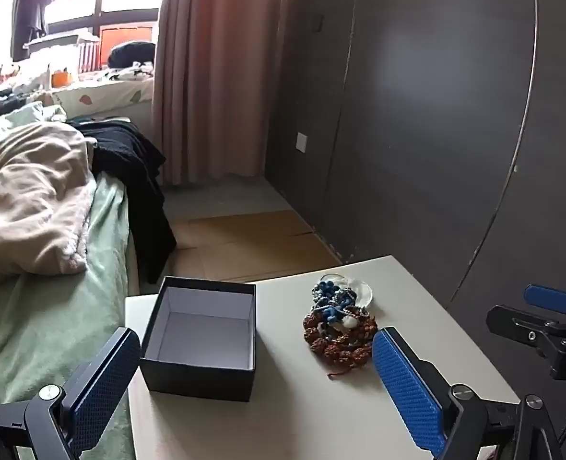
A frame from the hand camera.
The distance from the camera to point (203, 114) is 1.47 m.
The distance between the camera and point (245, 367) comes out to 0.28 m.
The direct distance between point (226, 234) and point (245, 367) works out to 1.04 m.
Point (226, 234) has a depth from the camera of 1.30 m.
From the viewpoint, point (182, 218) is farther than point (330, 352) by approximately 1.06 m.
The picture puts point (332, 235) at a depth of 1.29 m.
The distance between the lens and point (171, 317) is 0.32 m.
